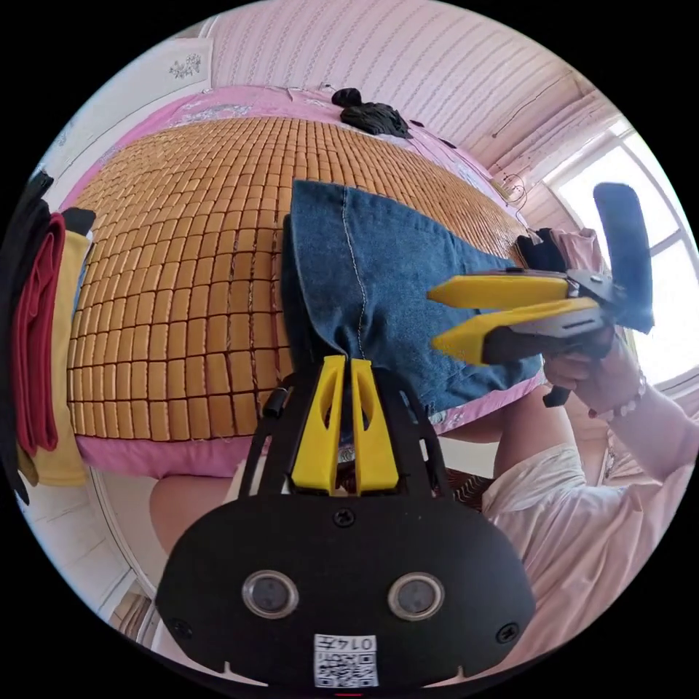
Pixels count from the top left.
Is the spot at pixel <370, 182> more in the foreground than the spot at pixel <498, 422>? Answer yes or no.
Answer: Yes.
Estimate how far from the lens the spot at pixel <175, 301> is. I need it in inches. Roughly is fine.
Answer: 7 inches.
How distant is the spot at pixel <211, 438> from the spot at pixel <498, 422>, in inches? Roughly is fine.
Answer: 28 inches.
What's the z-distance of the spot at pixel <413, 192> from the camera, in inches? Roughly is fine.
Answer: 17 inches.
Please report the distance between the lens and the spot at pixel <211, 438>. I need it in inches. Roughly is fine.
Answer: 7 inches.
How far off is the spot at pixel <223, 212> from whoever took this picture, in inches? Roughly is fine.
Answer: 9 inches.
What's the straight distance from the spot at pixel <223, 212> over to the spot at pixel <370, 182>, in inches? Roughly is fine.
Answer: 13 inches.
